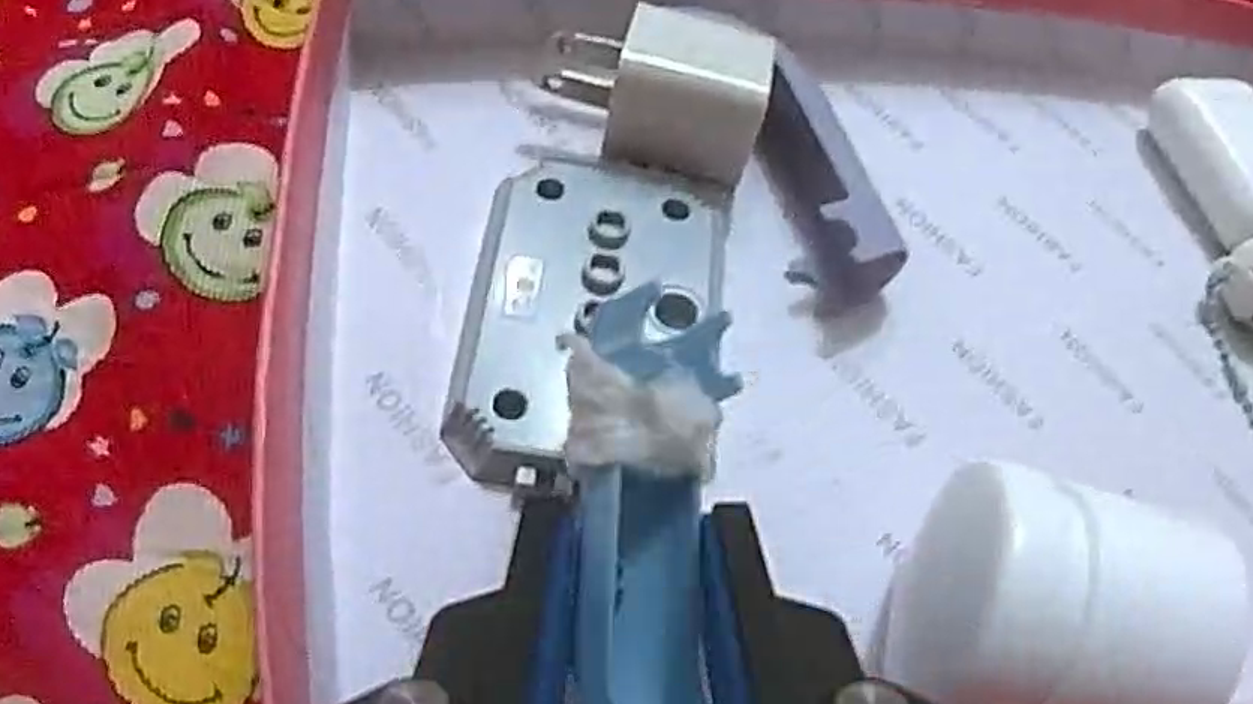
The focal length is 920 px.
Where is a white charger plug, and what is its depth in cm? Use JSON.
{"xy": [682, 96], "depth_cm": 16.5}
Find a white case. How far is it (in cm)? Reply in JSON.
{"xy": [1225, 144], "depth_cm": 19.0}
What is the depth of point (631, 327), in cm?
12.3
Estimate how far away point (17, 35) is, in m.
0.188
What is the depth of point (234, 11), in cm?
19.3
